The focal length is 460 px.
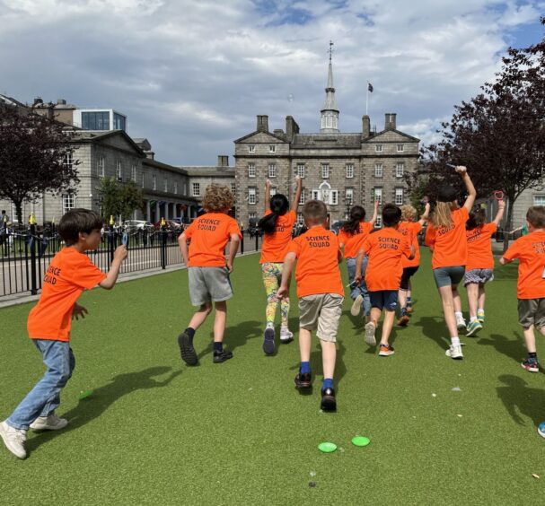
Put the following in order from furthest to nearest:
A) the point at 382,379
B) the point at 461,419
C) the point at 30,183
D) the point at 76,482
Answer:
the point at 30,183
the point at 382,379
the point at 461,419
the point at 76,482

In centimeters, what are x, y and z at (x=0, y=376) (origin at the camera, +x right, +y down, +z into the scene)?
(-256, 116, 434)

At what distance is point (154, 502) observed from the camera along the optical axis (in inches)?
95.3

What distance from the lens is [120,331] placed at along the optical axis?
6227mm

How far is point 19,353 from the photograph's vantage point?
16.8ft

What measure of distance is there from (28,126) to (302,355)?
27001 millimetres

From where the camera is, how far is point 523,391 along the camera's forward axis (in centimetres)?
411

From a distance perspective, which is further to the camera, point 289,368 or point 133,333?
point 133,333

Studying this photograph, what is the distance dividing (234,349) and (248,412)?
192 cm

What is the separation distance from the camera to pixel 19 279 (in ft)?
38.0

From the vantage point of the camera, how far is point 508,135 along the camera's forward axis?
19.4 metres

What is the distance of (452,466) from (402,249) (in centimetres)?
290

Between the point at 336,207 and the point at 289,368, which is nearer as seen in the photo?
the point at 289,368

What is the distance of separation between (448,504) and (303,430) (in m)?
1.11

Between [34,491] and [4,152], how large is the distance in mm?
25942

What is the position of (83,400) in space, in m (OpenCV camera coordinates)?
(-1.56, 1.22, 3.83)

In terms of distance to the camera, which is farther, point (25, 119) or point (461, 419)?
point (25, 119)

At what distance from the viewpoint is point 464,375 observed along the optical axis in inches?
180

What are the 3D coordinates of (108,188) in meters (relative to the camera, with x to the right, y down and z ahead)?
(-14.42, -5.63, 40.53)

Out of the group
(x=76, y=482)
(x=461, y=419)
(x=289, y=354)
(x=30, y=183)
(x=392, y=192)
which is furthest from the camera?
(x=392, y=192)

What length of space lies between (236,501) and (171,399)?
1558 mm

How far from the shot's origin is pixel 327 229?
439cm

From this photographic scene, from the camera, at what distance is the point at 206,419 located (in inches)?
136
